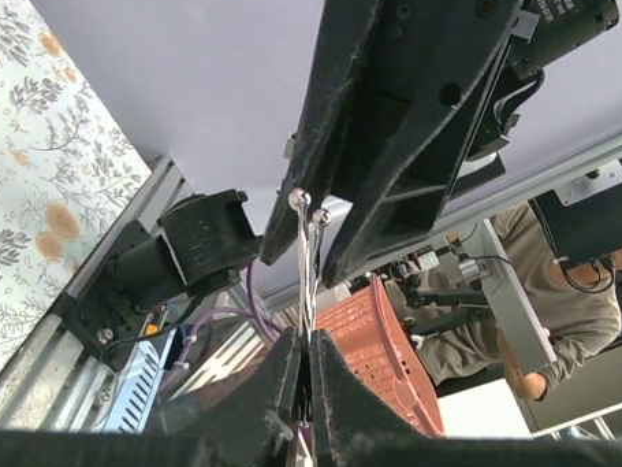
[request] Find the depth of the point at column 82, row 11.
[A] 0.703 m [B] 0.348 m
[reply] [A] 0.703 m
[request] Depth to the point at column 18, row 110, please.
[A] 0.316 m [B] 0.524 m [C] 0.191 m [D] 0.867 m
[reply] [B] 0.524 m
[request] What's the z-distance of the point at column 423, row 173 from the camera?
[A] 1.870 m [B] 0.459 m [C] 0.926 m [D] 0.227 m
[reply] [D] 0.227 m
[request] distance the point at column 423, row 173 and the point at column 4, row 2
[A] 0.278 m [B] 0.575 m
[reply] [B] 0.575 m
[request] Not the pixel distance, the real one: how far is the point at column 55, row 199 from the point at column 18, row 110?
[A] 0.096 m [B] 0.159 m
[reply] [A] 0.096 m
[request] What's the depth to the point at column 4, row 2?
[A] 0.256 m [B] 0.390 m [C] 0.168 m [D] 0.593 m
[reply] [D] 0.593 m
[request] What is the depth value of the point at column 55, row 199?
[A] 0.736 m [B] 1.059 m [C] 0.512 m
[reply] [C] 0.512 m
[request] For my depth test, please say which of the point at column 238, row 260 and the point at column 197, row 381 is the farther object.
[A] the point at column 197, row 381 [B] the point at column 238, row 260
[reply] [A] the point at column 197, row 381
